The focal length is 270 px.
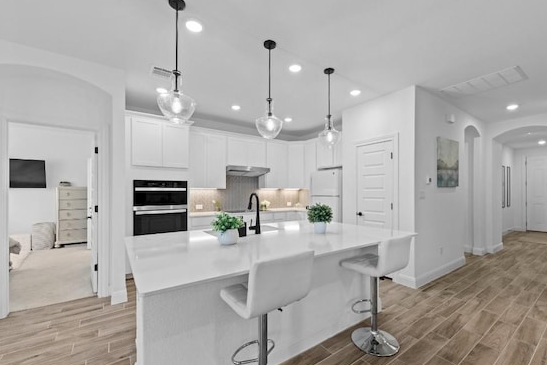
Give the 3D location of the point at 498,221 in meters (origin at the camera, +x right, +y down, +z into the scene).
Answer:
(4.77, 0.84, 5.46)

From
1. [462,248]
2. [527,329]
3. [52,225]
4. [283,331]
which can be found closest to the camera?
[283,331]

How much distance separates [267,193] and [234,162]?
1.23m

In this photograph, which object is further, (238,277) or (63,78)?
(63,78)

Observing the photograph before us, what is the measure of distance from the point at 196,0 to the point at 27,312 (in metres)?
3.58

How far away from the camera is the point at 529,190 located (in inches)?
308

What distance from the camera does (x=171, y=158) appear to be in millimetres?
4287

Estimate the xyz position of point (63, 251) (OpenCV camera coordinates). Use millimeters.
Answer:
(-4423, 1469, 5714)

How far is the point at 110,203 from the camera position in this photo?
3241 millimetres

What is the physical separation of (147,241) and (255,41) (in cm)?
203

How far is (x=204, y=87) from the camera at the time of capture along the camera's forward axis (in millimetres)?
3734

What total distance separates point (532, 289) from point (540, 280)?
0.53 metres

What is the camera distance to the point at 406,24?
7.46 ft

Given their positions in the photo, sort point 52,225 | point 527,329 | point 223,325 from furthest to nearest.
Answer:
point 52,225 > point 527,329 > point 223,325

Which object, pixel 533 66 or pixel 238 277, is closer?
pixel 238 277

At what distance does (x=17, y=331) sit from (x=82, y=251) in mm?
3537

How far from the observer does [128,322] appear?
267 centimetres

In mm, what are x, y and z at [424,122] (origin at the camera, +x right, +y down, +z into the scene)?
(2122, -835, 3696)

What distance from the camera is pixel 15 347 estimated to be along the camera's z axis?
2.27 m

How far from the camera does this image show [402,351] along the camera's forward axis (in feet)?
6.91

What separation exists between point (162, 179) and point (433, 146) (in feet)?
13.5

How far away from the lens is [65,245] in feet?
20.7

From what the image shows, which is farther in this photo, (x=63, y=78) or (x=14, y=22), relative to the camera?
(x=63, y=78)
